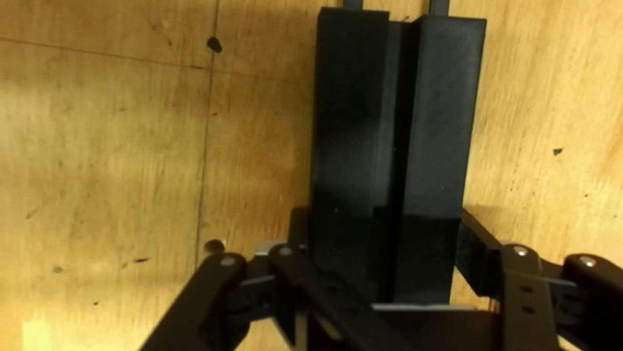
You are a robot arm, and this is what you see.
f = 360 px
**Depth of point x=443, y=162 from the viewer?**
Depth: 14.2 centimetres.

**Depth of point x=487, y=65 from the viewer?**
Depth: 15.9 centimetres.

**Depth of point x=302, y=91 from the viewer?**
Depth: 15.6 centimetres.

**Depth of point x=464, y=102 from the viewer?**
Depth: 13.7 centimetres.

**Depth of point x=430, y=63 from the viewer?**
Depth: 13.3 centimetres.

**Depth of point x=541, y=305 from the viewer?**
Depth: 8.8 centimetres.

